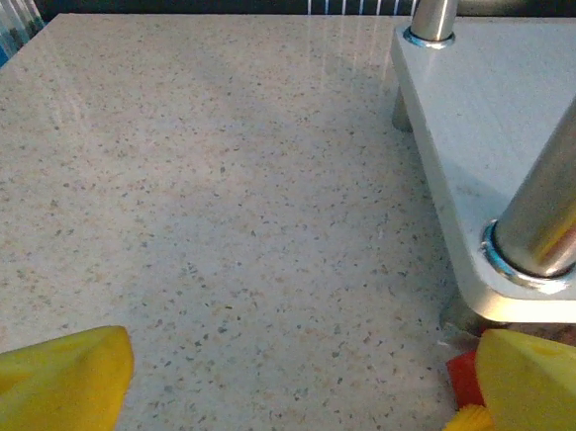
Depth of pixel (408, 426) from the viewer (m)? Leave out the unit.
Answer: 0.152
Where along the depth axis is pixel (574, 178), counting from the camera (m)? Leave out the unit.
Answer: 0.098
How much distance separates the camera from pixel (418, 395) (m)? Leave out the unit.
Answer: 0.160
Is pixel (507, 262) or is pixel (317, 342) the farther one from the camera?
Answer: pixel (317, 342)
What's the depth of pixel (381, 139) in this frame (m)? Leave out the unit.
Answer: 0.268
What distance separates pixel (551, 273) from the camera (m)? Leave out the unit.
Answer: 0.123
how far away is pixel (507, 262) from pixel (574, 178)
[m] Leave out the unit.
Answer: 0.039
